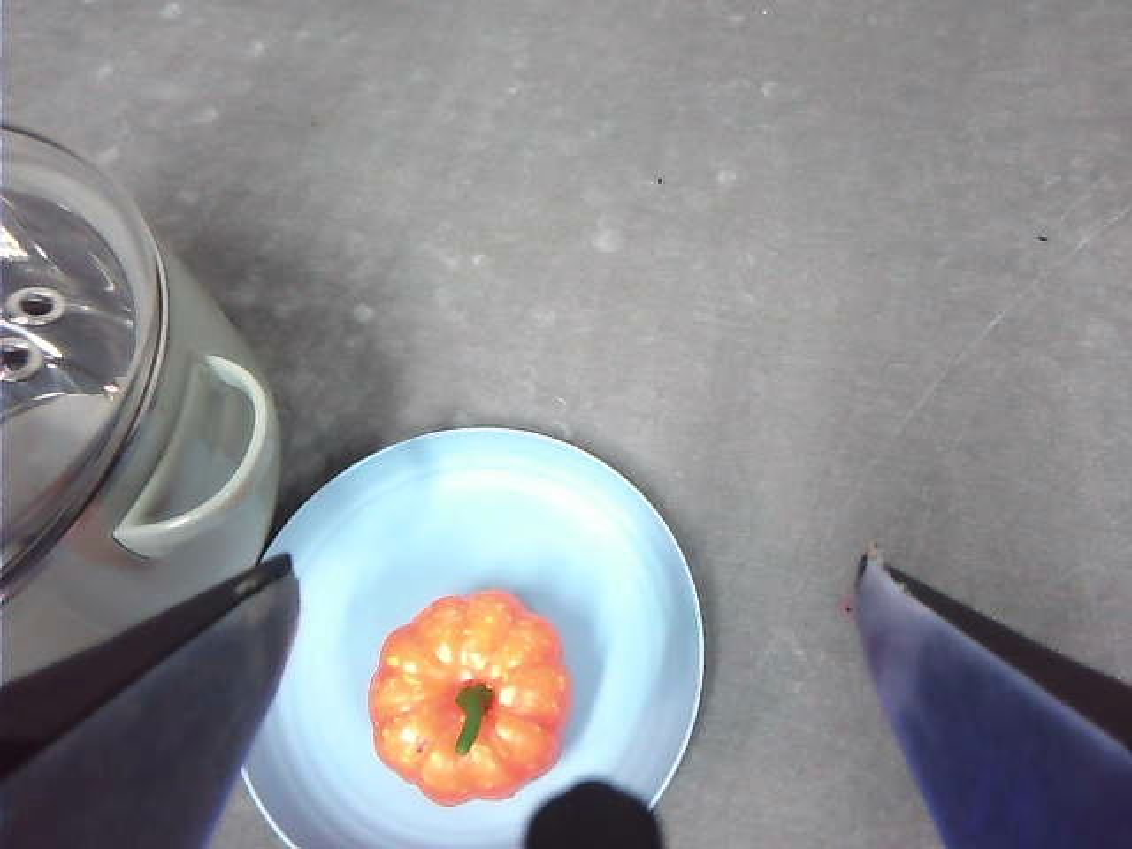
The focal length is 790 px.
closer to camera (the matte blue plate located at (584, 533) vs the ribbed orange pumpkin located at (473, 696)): the ribbed orange pumpkin
